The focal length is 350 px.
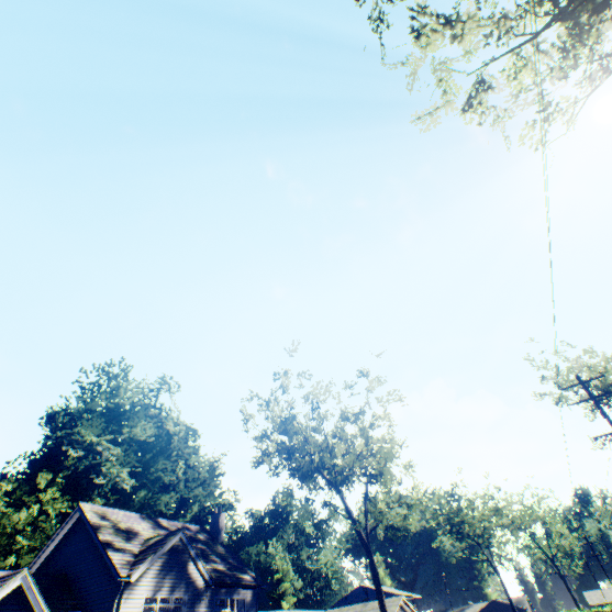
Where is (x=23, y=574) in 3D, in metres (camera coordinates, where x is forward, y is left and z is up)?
(13.66, 10.81, -10.31)

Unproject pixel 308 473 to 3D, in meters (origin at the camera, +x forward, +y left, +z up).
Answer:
(27.49, -0.22, -13.12)

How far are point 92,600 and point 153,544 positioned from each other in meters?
3.21

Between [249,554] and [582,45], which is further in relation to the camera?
[249,554]

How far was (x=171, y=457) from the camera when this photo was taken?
5071cm

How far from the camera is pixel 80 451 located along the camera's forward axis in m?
39.9

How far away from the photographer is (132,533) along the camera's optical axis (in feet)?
69.3

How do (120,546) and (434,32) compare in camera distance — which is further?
(120,546)

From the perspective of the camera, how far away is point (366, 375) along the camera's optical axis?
92.1 feet

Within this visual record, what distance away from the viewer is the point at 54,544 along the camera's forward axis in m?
21.1

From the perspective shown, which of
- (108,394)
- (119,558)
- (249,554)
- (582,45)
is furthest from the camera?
(249,554)

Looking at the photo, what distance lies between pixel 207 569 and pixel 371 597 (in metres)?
52.1

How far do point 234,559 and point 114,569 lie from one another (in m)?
10.5

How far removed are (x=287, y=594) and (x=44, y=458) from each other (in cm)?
4938

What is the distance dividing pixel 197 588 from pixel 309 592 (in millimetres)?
69112

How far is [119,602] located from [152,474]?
3389 centimetres

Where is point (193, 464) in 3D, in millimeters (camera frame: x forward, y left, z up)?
(57156, 18030, -25705)

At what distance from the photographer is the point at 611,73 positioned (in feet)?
36.5

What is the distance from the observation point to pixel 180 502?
56025mm

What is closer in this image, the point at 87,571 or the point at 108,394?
the point at 87,571

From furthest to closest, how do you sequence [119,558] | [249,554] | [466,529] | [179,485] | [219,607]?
1. [249,554]
2. [466,529]
3. [179,485]
4. [219,607]
5. [119,558]

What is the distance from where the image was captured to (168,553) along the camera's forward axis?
63.6 feet

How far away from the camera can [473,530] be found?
59.7 m
